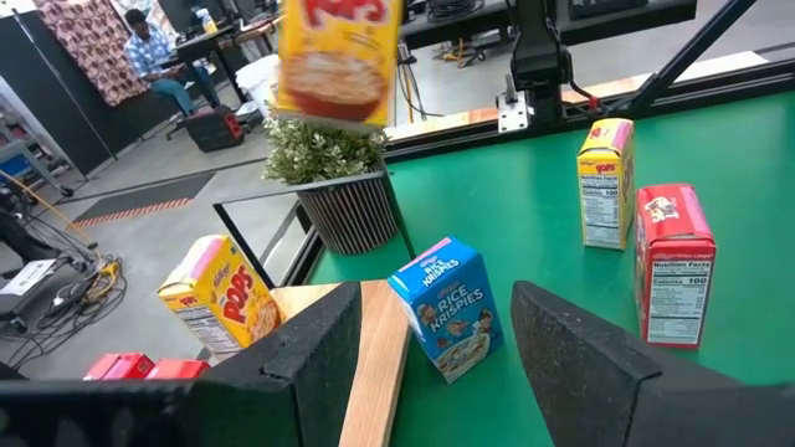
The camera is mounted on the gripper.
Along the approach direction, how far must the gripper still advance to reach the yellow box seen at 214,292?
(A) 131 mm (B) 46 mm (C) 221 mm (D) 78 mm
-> (C)
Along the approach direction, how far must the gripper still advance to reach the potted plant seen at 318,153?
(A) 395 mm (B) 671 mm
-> (A)
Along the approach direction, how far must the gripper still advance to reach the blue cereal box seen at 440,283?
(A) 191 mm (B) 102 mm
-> (A)
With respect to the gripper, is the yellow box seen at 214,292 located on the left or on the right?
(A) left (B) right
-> (A)
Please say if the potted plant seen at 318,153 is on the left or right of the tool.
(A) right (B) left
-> (B)
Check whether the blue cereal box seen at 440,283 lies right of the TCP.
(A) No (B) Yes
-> (B)
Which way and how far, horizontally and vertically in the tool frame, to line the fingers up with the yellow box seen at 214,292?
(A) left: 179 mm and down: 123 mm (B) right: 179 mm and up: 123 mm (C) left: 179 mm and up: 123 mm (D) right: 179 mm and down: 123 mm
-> (A)
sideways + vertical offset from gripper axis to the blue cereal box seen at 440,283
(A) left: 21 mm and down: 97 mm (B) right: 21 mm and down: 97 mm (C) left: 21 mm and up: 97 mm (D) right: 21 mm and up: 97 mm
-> (B)
